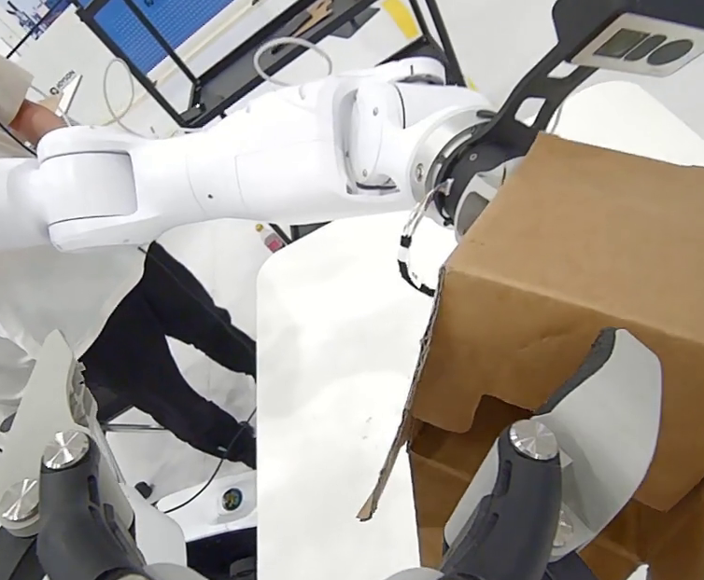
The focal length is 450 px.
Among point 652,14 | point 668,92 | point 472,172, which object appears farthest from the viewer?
point 668,92

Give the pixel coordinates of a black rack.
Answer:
[301, 5]

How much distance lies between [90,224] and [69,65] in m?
3.922

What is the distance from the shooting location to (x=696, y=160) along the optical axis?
0.495m

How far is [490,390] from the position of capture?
0.146m

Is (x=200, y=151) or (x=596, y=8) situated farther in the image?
(x=200, y=151)

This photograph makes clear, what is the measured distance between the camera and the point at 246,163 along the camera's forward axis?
1.254 ft

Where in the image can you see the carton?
(609, 265)

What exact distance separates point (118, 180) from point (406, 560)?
1.477 ft

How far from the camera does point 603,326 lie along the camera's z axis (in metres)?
0.124

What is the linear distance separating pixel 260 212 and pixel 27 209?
218 millimetres

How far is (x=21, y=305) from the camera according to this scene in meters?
0.646

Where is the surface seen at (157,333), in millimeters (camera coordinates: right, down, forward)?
(-382, 85, 821)

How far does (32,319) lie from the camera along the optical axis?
663 mm

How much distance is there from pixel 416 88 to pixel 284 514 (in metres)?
0.453

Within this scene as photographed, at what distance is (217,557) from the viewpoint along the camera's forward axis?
84.9 cm

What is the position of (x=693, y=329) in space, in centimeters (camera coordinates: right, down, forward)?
(8.4, 1.0, 11.7)

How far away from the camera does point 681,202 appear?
0.170 meters

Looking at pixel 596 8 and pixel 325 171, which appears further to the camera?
pixel 325 171
